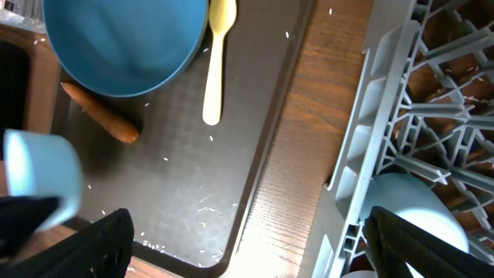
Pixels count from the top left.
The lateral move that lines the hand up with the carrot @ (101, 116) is 18.4 cm to the left.
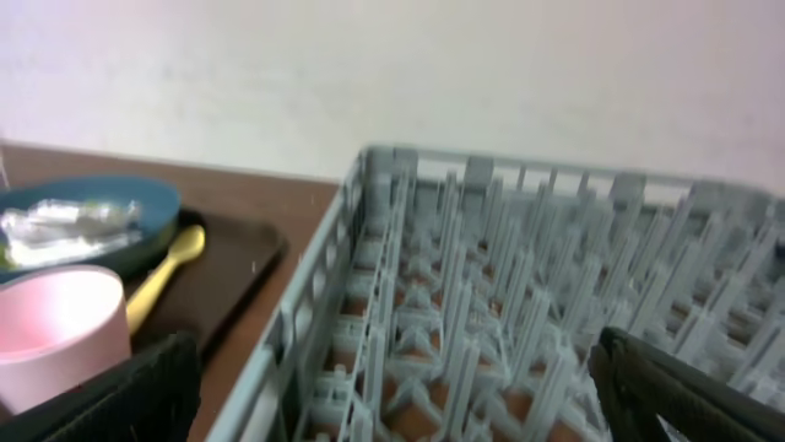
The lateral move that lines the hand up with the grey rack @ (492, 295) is 10.0 cm to the right.
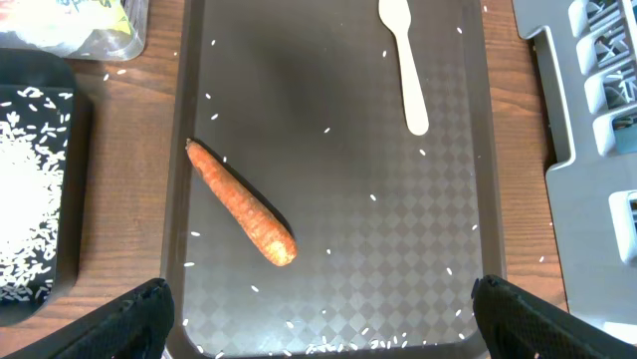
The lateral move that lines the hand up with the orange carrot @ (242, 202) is 6.1 cm to the left.
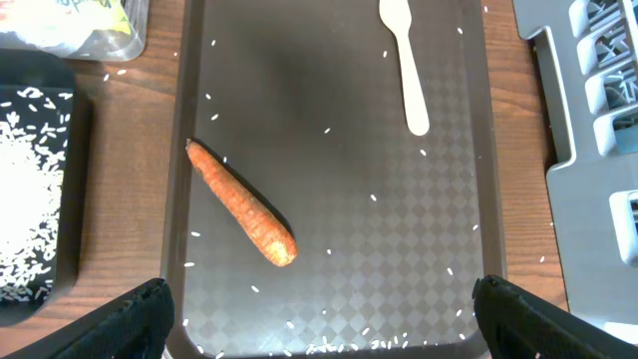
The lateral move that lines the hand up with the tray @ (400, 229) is 7.4 cm to the right.
